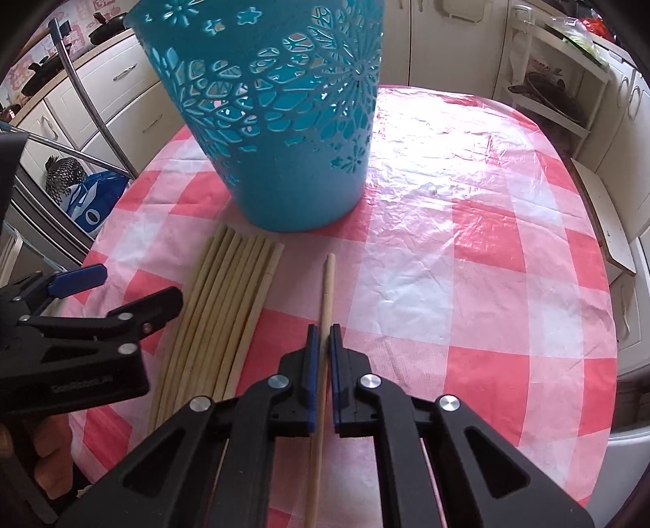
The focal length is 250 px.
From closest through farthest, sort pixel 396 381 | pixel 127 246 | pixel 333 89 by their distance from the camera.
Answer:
pixel 333 89 < pixel 396 381 < pixel 127 246

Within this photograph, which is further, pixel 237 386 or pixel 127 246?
pixel 127 246

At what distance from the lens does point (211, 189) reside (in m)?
0.200

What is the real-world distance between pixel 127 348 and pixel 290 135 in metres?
0.107

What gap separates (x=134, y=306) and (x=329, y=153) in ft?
0.396

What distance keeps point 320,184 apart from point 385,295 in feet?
0.235

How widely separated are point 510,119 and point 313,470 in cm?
40.2

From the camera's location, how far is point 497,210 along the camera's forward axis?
0.158 m

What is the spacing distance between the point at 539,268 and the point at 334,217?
0.503 feet

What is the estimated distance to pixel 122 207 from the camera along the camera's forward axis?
21.0 cm

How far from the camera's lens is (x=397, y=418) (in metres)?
0.061

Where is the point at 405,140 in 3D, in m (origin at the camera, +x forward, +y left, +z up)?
(0.206, -0.076, 0.116)

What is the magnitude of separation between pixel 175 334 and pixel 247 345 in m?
0.054

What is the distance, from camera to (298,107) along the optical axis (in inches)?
3.39

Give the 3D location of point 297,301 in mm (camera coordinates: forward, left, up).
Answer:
(142, 16, -21)

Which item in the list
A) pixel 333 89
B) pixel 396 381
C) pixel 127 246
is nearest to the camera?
pixel 333 89

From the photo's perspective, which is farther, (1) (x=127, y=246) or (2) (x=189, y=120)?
(1) (x=127, y=246)

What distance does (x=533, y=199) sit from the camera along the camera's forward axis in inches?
6.24

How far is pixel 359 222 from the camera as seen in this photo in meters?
0.165

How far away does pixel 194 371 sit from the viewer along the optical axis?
0.408ft

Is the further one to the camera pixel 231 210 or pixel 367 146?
pixel 231 210

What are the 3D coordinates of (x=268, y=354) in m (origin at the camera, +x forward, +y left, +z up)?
(0.128, 0.031, -0.049)

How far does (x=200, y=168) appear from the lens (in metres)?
0.218
